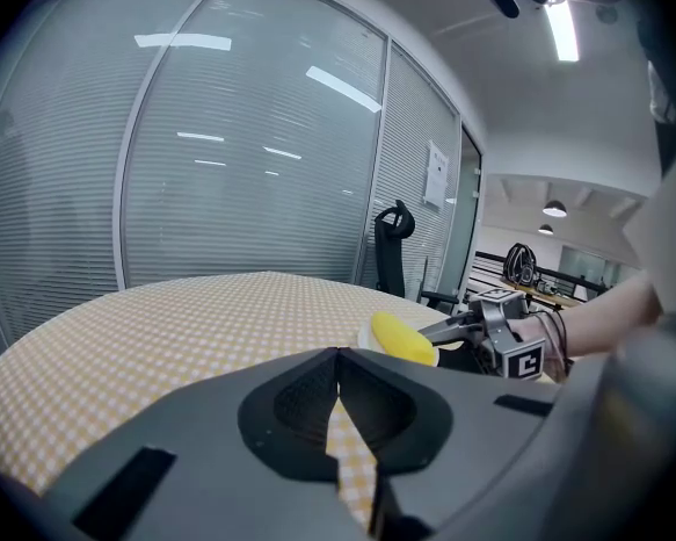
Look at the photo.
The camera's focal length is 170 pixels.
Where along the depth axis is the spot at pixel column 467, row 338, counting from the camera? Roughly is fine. 213 millimeters.
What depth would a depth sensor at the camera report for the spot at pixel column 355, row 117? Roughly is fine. 697 millimeters.
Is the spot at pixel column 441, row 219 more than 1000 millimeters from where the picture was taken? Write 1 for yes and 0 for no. 1
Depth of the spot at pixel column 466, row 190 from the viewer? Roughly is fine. 1744 millimeters.
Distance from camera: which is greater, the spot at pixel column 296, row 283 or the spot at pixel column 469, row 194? The spot at pixel column 469, row 194.
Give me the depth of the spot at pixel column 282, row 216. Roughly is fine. 669 millimeters.
